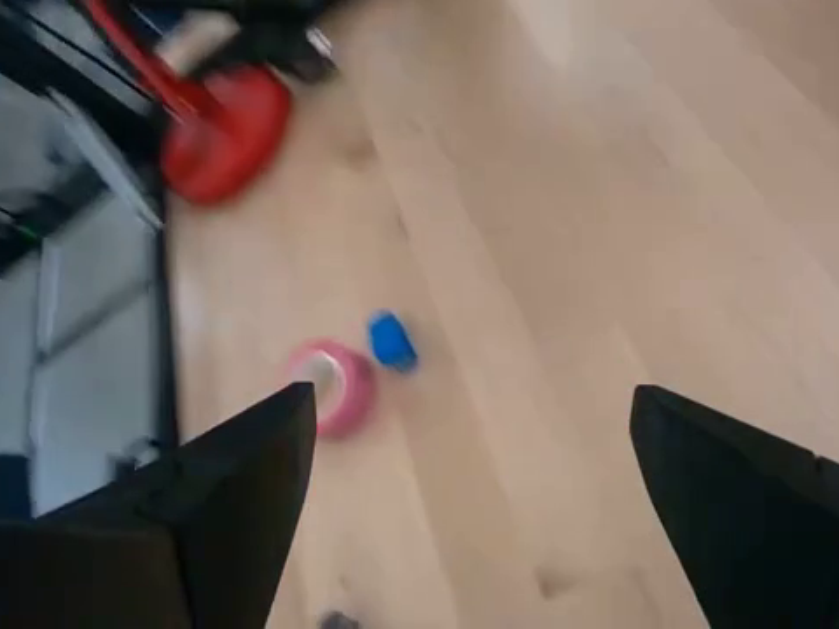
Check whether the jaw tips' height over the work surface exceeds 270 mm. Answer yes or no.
No
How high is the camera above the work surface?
296 mm
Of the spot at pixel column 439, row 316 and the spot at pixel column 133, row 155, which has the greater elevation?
The spot at pixel column 133, row 155
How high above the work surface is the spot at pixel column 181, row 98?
63 mm
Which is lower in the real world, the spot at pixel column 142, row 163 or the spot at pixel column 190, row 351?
The spot at pixel column 190, row 351
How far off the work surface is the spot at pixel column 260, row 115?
23 mm
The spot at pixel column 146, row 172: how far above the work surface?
20 mm
